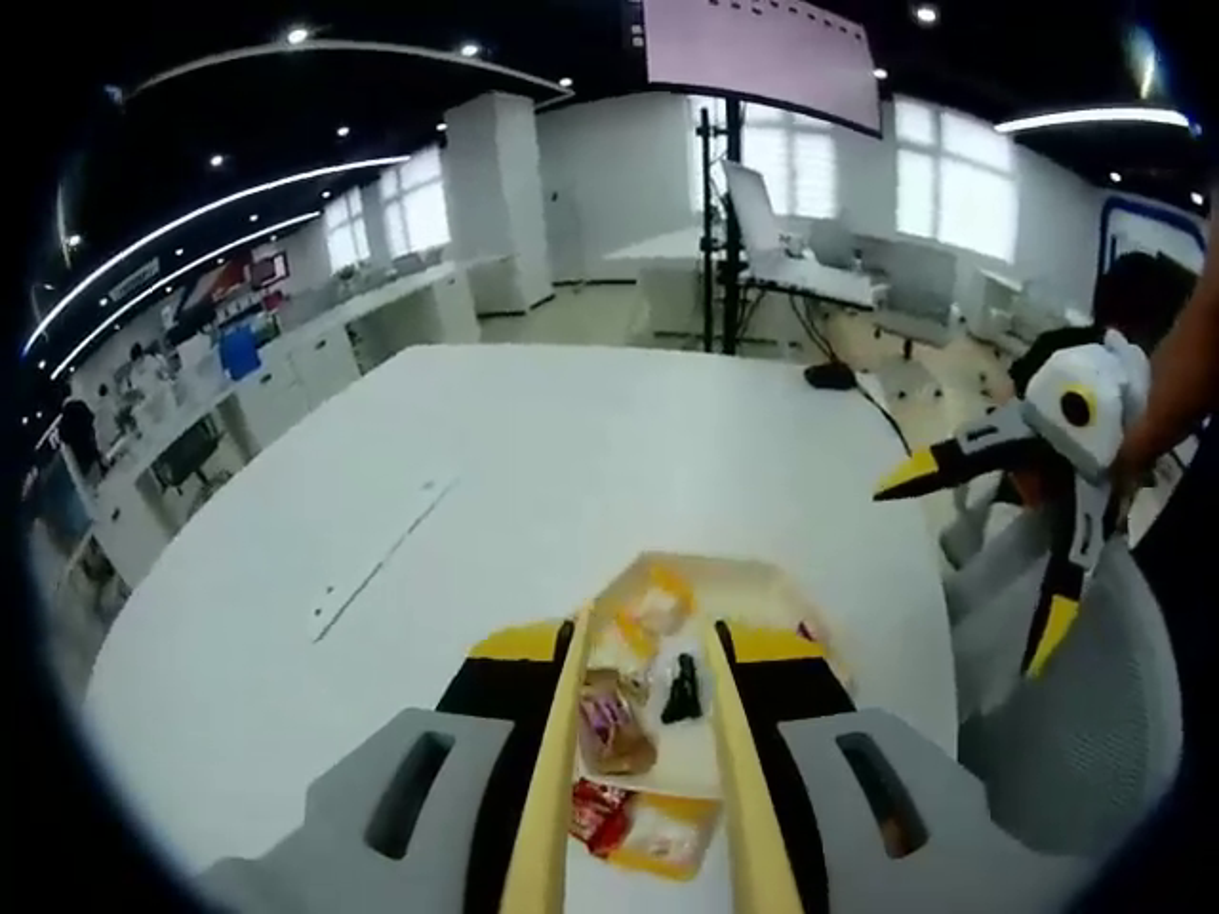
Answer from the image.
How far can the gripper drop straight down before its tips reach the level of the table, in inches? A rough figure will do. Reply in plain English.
The drop is 7 inches.
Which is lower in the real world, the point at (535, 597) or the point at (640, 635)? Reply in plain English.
It's the point at (535, 597).
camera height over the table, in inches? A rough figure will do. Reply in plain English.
It's 12 inches up.
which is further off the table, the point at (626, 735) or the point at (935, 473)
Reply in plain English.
It's the point at (935, 473).
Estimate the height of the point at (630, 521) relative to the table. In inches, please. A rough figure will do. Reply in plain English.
It's 0 inches up.
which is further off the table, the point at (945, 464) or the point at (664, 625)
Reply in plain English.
The point at (945, 464) is higher.
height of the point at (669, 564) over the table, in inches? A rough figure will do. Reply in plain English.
Its height is 1 inch.
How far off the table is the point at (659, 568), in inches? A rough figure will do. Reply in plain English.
It's 1 inch up.
